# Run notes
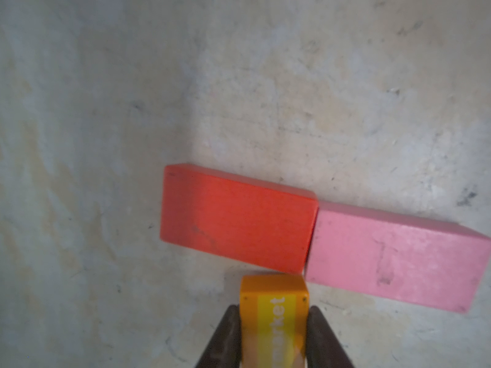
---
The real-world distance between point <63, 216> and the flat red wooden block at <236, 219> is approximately 9.2 cm.
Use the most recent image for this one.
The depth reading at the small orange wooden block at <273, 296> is 7.7 cm.
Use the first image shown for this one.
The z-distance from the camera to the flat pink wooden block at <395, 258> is 6.7 cm.
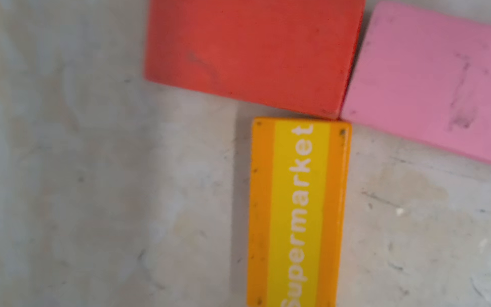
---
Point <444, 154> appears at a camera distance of 9.6 cm.
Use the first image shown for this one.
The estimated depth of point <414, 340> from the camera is 8.3 cm.
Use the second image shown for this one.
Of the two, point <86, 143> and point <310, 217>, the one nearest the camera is point <310, 217>.
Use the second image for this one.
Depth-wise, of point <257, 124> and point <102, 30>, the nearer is point <257, 124>.
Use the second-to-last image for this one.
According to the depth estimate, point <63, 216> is 11.0 cm from the camera.
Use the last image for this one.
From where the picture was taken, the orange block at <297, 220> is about 9.2 cm away.
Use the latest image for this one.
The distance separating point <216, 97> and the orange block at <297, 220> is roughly 4.5 cm.
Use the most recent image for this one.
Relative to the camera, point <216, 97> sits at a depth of 11.0 cm.
